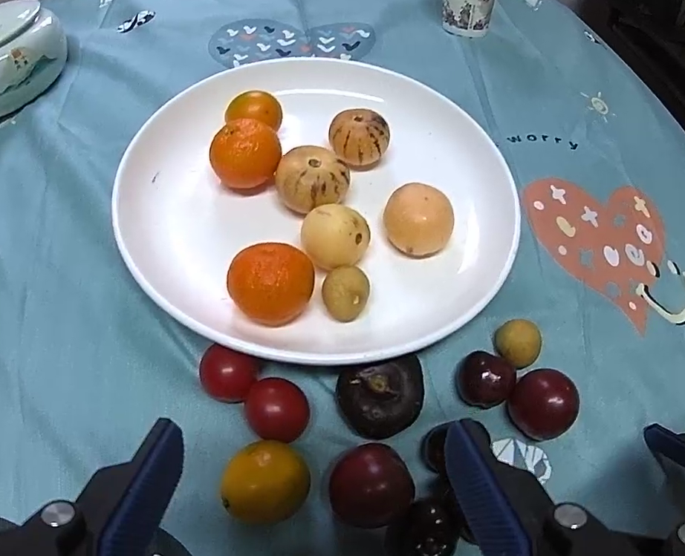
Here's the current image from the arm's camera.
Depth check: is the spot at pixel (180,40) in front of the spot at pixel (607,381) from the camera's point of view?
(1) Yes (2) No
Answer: (2) No
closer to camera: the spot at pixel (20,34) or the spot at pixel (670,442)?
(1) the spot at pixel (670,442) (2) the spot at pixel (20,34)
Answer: (1) the spot at pixel (670,442)
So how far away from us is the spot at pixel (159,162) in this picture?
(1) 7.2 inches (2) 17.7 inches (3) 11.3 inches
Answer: (3) 11.3 inches
